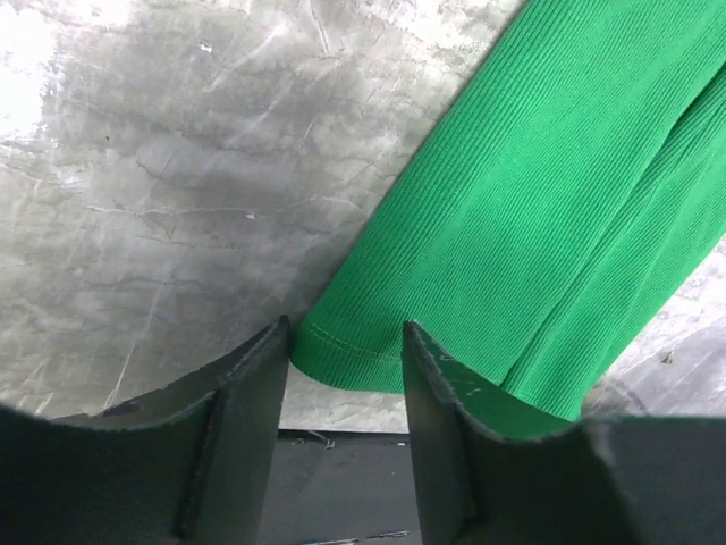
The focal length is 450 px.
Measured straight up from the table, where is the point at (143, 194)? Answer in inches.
Its height is 0.0 inches.
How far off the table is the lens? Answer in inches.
It's 4.8 inches up.
